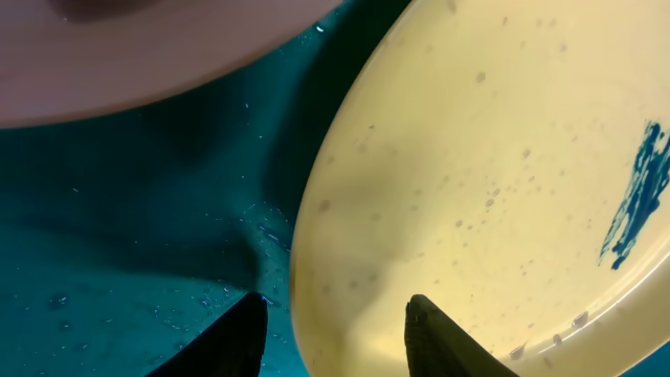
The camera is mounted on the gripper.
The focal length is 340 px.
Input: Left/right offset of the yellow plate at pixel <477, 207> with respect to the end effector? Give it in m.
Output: right by 0.052
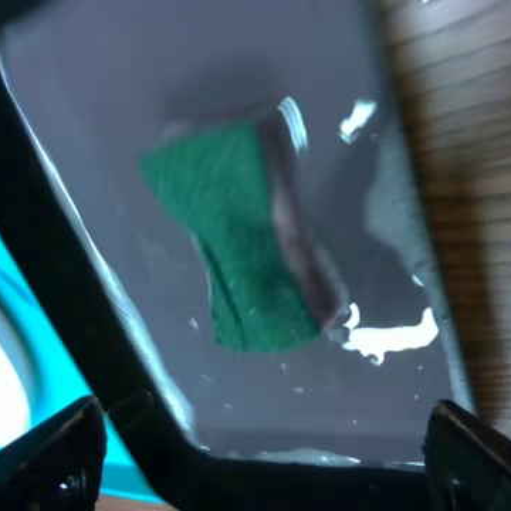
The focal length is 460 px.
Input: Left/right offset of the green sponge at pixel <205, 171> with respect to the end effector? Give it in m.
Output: left by 0.023
